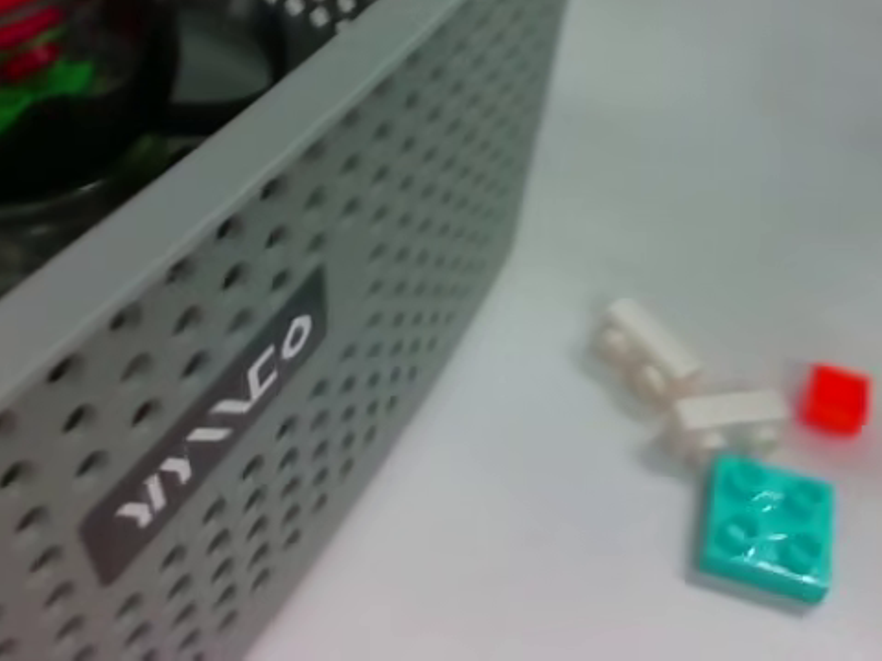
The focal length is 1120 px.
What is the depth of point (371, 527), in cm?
28.2
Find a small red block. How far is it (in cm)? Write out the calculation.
Location: (836, 393)
Opposite edges: (807, 393), (868, 408)
Size in the image = sqrt((868 - 807)^2 + (408 - 393)^2) = 63 px
Actual size: about 1.7 cm
Distance from the camera = focal length * actual size / size in the image = 1120 * 1.7 / 63 = 30.2 cm
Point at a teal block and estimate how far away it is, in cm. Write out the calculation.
Location: (768, 514)
Opposite edges: (705, 510), (831, 547)
Size in the image = sqrt((831 - 705)^2 + (547 - 510)^2) = 131 px
Actual size: about 3.2 cm
Distance from the camera = focal length * actual size / size in the image = 1120 * 3.2 / 131 = 27.4 cm
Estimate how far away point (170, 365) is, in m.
0.159
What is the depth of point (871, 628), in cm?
28.0
